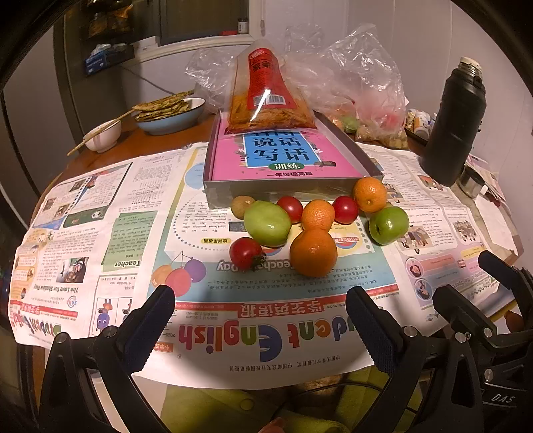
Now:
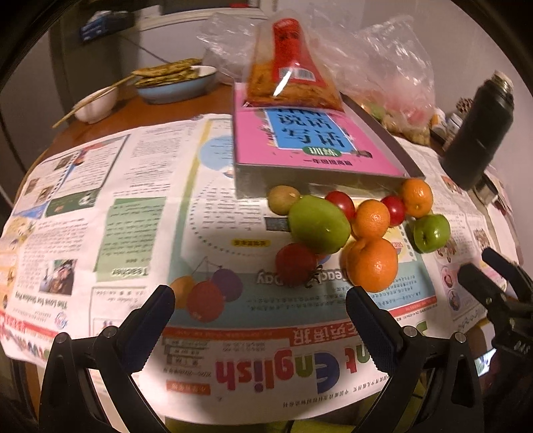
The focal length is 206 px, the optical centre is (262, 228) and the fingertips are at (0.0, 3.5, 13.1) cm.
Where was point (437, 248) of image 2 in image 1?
[397, 239]
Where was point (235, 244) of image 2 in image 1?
[204, 242]
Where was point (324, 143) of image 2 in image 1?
[290, 158]
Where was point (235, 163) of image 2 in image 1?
[203, 181]
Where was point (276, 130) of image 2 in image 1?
[248, 152]
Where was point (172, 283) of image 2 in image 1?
[156, 270]
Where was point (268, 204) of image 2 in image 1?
[232, 211]
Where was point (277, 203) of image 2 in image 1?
[235, 209]
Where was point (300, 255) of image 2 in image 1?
[246, 246]
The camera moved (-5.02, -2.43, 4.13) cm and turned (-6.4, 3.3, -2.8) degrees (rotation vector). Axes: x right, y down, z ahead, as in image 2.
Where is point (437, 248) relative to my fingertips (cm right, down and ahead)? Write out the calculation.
Match in image 1: (397, 239)
Lens distortion: too large to triangulate
Depth: about 15.1 cm
Right of the camera: about 17.6 cm
Down from the camera: about 2.1 cm
Offset = (right, down, depth) - fingertips = (17.6, 2.1, 15.1) - (0.0, 3.5, 13.1) = (17.6, -1.4, 2.0) cm
Between the fingers? no
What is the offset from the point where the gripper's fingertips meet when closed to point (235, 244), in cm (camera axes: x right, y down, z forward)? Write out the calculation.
Match in image 1: (204, 242)
Lens distortion: small
With the camera's turn undone = (204, 242) rotated by (6.4, -3.3, 2.8) degrees = (191, 216)
Parallax in x = 191 - 235 = -44 px
Pixels from centre = 191 - 262 = -71 px
Depth = (focal length * move right - pixels from centre * move ahead) / parallax = (206 * (-5.02) - (-71) * 4.13) / (-44) = (-1034.12 - (-293.23)) / (-44) = -740.89 / (-44) = 16.8 cm
Right of the camera = (x - centre x) * depth / focal length = (235 - 262) * 16.8 / 206 = -2.2 cm
Down from the camera = (y - centre y) * depth / focal length = (244 - 228) * 16.8 / 206 = 1.3 cm
Offset = (right, down, depth) - fingertips = (-2.2, 1.3, 16.8) - (0.0, 3.5, 13.1) = (-2.2, -2.2, 3.7) cm
Between the fingers? no
